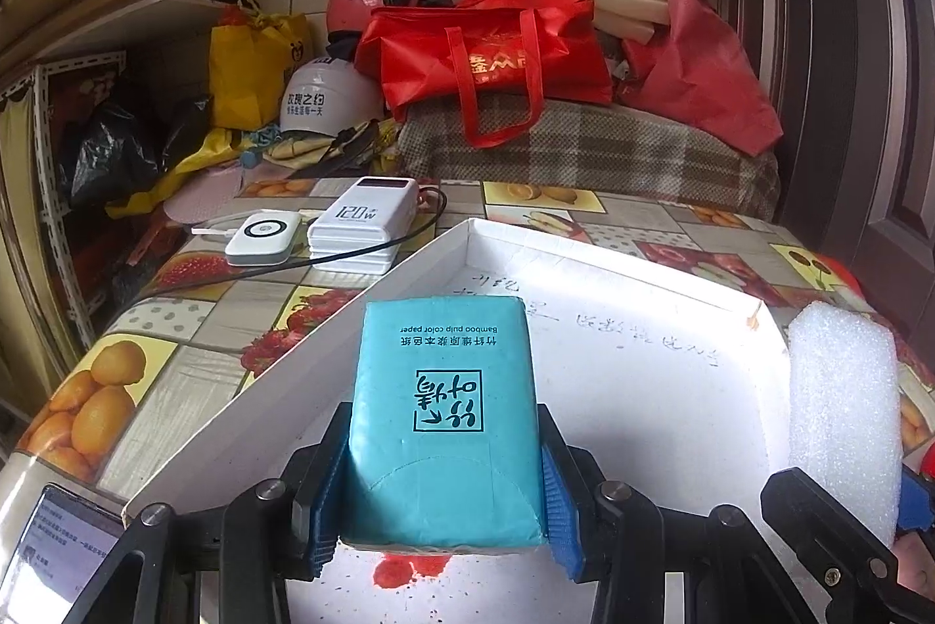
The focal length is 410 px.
Camera distance of the blue tissue pack at (443,473)?
A) 0.089 metres B) 0.163 metres
Answer: A
To pick up the blue tissue pack at (443,473), how wide is it across?
A) 0.225 metres B) 0.133 metres C) 0.047 metres D) 0.079 metres
Answer: C
